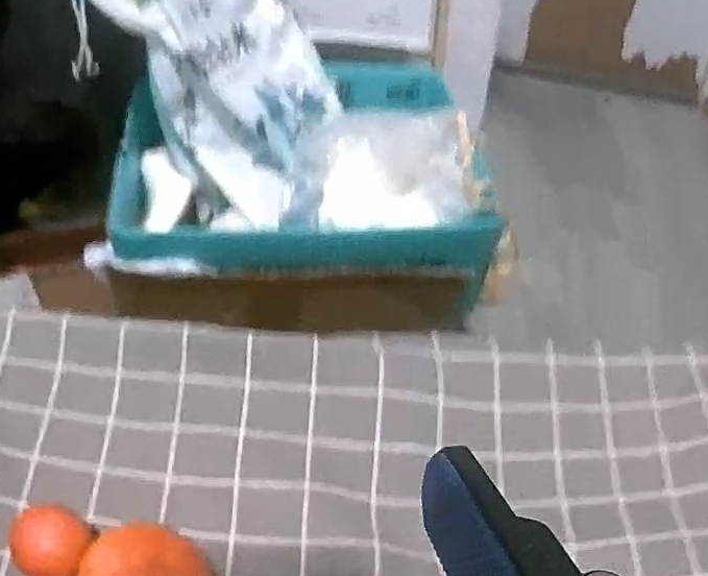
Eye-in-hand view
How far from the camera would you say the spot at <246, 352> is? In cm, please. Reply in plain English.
The scene depth at the spot at <246, 352> is 39.0 cm.
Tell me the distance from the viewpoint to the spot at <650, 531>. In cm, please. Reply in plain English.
The depth of the spot at <650, 531> is 35.2 cm.
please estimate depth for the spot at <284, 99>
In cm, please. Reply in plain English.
The distance from the camera to the spot at <284, 99> is 60.2 cm.
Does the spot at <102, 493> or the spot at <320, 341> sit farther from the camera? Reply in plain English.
As for the spot at <102, 493> and the spot at <320, 341>, the farther away is the spot at <320, 341>.
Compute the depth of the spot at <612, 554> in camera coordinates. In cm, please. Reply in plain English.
As far as I can tell, the spot at <612, 554> is 34.2 cm from the camera.
